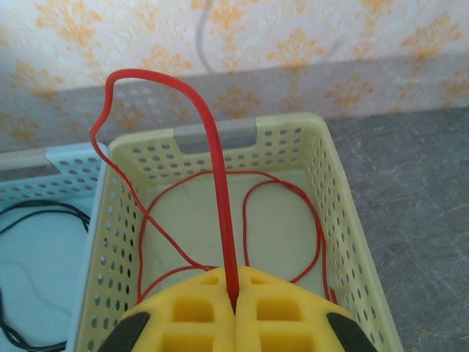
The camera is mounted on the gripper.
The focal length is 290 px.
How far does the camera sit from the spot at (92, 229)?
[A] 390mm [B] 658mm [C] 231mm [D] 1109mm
C
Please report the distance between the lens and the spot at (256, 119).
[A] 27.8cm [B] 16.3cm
A
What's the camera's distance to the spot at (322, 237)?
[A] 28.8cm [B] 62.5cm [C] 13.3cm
A
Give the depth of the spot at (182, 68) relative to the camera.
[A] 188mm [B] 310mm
B
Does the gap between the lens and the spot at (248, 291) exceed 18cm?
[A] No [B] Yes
A
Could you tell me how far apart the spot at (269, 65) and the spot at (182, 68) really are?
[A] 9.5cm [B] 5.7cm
A
